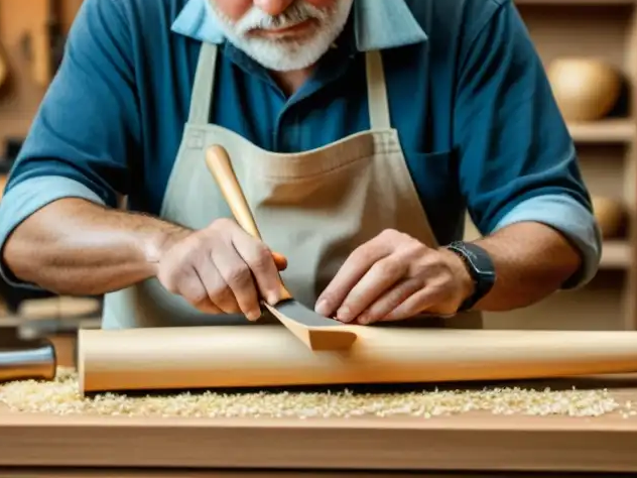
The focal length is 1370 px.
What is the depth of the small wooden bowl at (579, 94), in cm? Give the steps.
Edges: (549, 81), (621, 81)
Actual size ≈ 22.9 cm
Apparent size = 621 − 549 = 72 px
Distance from the camera = focal length × actual size / apparent size = 1370 × 22.9 / 72 = 435.7 cm
